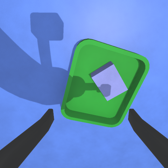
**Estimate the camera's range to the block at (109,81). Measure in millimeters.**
About 196 millimeters.

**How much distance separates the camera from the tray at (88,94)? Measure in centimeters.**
It's about 23 centimeters away.

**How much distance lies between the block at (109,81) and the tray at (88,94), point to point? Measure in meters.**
That's roughly 0.05 meters.

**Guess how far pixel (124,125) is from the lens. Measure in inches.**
11 inches.

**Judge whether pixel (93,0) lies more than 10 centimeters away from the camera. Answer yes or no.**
yes

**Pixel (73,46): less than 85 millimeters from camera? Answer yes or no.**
no

